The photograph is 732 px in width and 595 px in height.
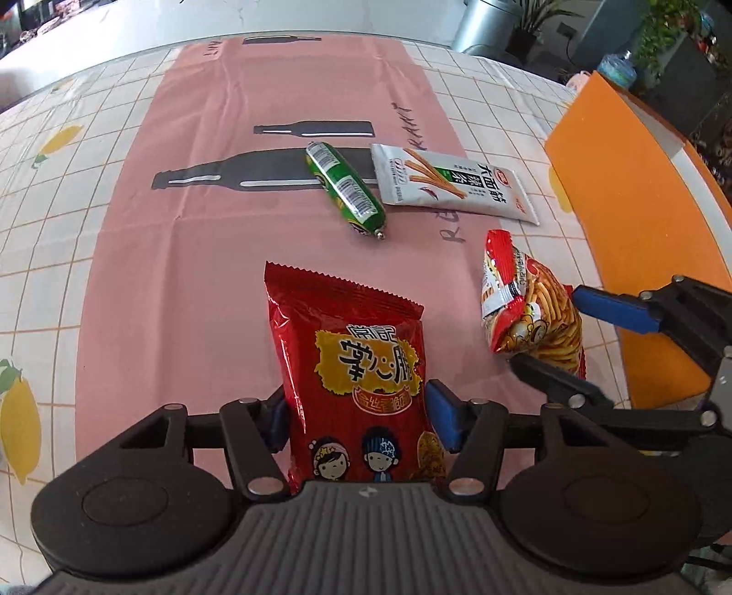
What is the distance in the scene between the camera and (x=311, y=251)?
0.20 metres

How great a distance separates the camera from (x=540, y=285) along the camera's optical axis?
0.527 feet

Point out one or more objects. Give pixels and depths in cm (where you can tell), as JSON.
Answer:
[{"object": "red bag", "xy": [352, 366], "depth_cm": 12.9}, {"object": "desk", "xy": [55, 192]}, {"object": "flat white strip pack", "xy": [453, 186], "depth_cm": 23.4}, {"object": "orange box", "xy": [636, 220], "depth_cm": 20.2}, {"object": "sausage", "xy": [346, 190], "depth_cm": 20.1}, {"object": "pink cloth", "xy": [206, 256], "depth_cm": 18.6}]

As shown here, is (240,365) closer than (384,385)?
No

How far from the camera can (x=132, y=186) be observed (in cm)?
19.8

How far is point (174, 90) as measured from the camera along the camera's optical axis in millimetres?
250

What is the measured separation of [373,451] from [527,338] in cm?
9.4

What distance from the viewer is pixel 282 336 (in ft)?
0.41

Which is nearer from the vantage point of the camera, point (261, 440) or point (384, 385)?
point (261, 440)

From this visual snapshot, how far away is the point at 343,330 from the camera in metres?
0.14

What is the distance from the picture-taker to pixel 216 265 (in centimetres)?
18.5

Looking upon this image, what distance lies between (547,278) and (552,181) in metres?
0.19

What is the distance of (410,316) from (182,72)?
359 millimetres

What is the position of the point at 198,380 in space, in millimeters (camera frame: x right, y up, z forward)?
(-87, -38, 157)

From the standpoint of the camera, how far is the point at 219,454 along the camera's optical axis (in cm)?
14.2

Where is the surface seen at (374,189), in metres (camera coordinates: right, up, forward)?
(0.005, 0.082, 0.229)

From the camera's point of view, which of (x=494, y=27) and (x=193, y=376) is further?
(x=494, y=27)

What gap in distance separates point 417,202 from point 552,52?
8.060ft
